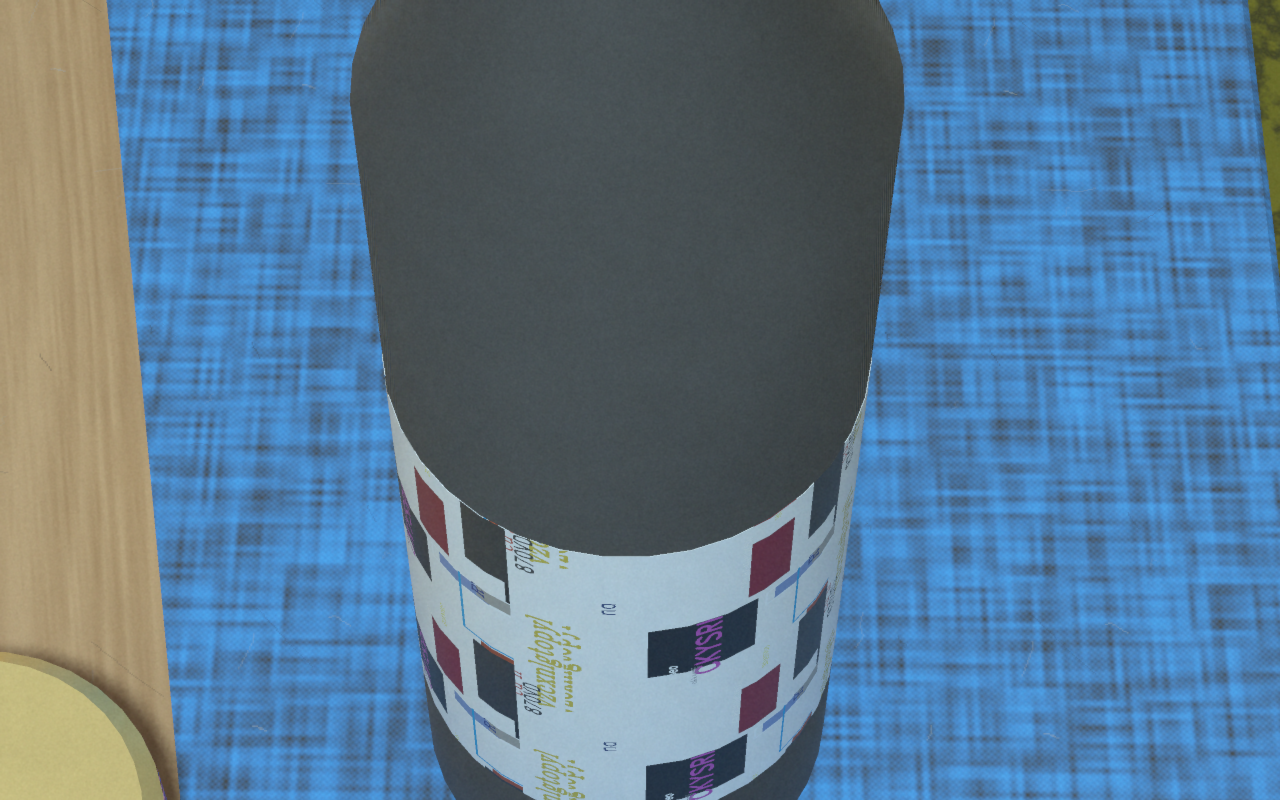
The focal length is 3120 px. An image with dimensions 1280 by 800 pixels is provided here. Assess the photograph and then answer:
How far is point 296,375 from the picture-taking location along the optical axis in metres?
0.74

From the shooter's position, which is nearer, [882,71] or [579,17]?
[579,17]

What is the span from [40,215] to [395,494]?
0.12 metres

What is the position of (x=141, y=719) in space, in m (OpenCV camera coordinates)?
(-0.111, 0.071, 0.692)

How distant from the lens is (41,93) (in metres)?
0.78

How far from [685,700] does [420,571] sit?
0.185ft

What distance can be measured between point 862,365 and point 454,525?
7.9cm

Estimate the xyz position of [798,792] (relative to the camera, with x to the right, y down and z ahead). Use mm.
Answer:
(35, 86, 680)

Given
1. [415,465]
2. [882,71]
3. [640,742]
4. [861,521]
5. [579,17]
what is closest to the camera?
[579,17]

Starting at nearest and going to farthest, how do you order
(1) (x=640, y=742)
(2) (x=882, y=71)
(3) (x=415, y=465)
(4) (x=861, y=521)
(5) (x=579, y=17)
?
(5) (x=579, y=17)
(2) (x=882, y=71)
(3) (x=415, y=465)
(1) (x=640, y=742)
(4) (x=861, y=521)

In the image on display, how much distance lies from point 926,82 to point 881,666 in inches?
6.41

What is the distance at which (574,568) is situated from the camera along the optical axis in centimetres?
54.4

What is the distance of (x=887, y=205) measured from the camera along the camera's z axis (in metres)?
0.50

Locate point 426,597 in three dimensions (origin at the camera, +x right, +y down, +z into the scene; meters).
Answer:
(-0.041, 0.038, 0.603)

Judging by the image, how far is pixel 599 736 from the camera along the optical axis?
604 mm

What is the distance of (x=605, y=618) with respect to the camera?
559mm

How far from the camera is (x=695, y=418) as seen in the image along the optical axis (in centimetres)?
50.0

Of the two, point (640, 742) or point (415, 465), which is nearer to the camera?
point (415, 465)

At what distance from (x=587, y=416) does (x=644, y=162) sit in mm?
56

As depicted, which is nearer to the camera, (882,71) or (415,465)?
(882,71)

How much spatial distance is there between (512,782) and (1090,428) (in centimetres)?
17.6

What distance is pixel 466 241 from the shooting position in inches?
18.61

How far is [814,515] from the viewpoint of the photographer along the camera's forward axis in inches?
21.99
